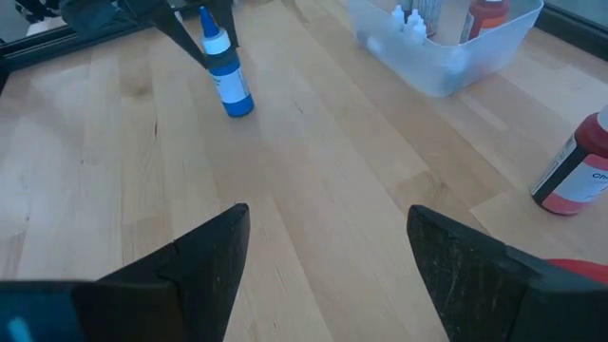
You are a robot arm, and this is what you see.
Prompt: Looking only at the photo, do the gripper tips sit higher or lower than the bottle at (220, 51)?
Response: lower

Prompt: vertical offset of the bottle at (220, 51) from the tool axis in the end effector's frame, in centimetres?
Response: 5.9 centimetres up

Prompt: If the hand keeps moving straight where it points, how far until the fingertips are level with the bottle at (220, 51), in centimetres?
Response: 22.3 centimetres

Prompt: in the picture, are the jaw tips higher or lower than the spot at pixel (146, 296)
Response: higher

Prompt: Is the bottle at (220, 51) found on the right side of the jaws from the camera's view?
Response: no

